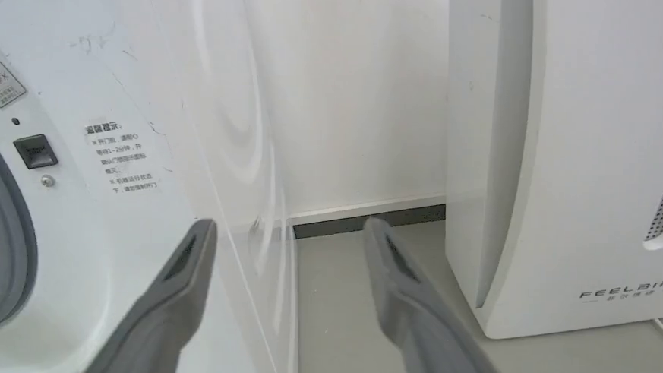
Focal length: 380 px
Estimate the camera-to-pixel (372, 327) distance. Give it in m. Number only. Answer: 0.661
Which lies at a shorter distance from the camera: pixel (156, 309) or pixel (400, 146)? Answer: pixel (156, 309)
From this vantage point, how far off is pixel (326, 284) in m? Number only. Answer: 0.766
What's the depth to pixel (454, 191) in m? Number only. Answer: 0.627
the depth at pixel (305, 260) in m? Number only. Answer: 0.839
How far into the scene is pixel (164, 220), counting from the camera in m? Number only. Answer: 0.241
